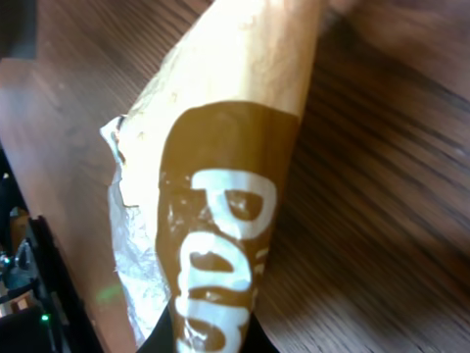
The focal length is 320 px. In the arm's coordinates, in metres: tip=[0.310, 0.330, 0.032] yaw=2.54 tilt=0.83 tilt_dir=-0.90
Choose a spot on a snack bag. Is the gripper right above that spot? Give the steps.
Snack bag: at (205, 133)
Spot straight below the gripper: (295, 250)
Error right in the picture: about 0.010 m, ignoring height (the point only appears left of the landing spot because of the viewpoint)
Error up in the picture: about 0.048 m
Picture right, in the arm's axes = (cos(yaw), sin(yaw)) = (cos(2.54), sin(2.54)) = (-0.824, 0.566)
Picture up, in the arm's axes = (-sin(yaw), cos(yaw)) = (-0.566, -0.824)
Move = error right * picture right + error up * picture up = 0.010 * (-0.824, 0.566) + 0.048 * (-0.566, -0.824) = (-0.035, -0.034) m
Goal = tip + move = (0.310, 0.330) + (-0.035, -0.034) = (0.275, 0.296) m
Length of the move = sqrt((-0.035)^2 + (-0.034)^2) = 0.049 m
Lined up (within 0.02 m)? 0.049 >= 0.02, so no
